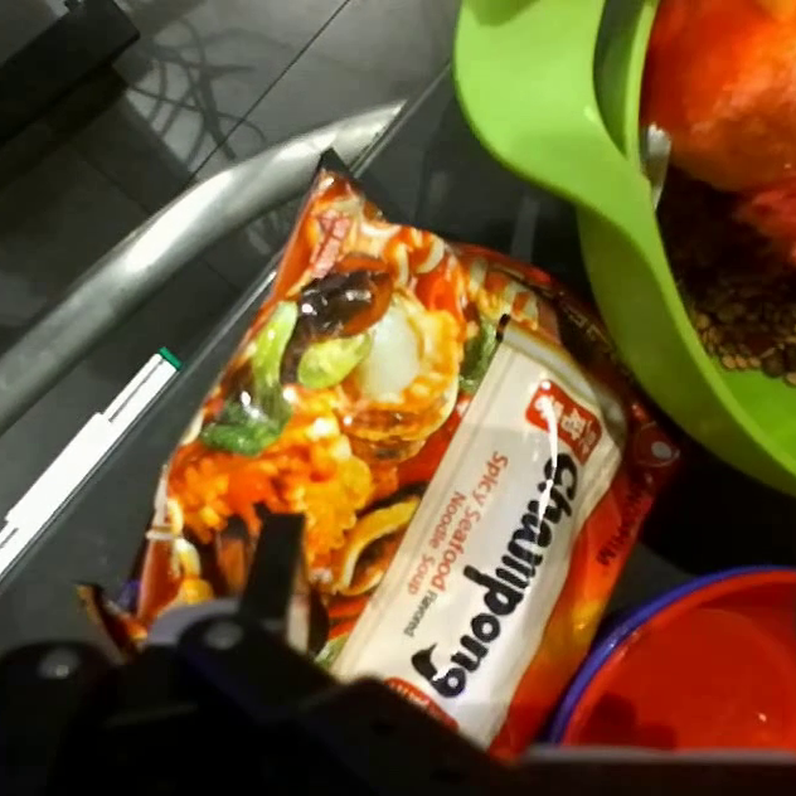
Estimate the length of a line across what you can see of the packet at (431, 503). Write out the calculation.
True size ≈ 12.4 cm
Opposite edges: (210, 395), (610, 590)
Size in the image = √((610 - 210)² + (590 - 395)²) = 445 px
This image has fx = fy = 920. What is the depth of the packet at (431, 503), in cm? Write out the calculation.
Depth = focal length · true size / size in the image = 920 · 12.4 / 445 = 25.6 cm
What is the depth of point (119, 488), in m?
0.26
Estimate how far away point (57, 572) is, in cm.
26.4
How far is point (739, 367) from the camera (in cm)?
29.2
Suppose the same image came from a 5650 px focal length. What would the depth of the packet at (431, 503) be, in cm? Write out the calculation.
Depth = focal length · true size / size in the image = 5650 · 12.4 / 445 = 157.4 cm
